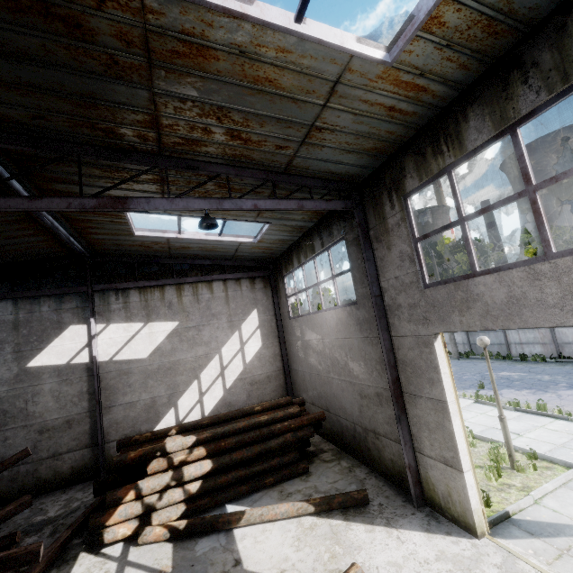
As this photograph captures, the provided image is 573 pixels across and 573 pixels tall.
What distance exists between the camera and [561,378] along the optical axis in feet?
46.2

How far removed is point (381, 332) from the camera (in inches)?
277

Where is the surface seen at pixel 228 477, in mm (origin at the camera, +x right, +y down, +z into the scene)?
(-1634, 5382, 8078)

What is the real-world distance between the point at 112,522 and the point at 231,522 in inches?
114

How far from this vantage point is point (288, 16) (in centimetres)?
371

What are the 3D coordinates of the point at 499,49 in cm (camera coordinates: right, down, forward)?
(307, -342, 418)

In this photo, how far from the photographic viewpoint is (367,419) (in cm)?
839

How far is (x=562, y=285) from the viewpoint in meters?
3.88

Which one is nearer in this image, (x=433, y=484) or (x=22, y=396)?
(x=433, y=484)

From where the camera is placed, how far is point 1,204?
491cm

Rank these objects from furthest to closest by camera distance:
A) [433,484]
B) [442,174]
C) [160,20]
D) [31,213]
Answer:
[31,213] > [433,484] > [442,174] > [160,20]

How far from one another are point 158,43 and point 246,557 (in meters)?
9.04

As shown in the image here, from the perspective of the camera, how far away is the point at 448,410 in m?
5.76

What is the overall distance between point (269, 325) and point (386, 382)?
7.68 m

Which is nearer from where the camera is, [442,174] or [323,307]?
[442,174]

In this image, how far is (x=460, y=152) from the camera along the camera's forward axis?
500cm

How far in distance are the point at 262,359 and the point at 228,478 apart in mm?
6114

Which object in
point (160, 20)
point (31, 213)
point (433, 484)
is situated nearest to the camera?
point (160, 20)

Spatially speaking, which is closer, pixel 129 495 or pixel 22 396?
pixel 129 495

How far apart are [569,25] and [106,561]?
12.3 metres

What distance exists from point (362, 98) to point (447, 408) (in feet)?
19.7

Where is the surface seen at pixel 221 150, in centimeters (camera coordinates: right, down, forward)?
(-135, -283, 598)

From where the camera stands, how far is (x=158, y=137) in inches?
217
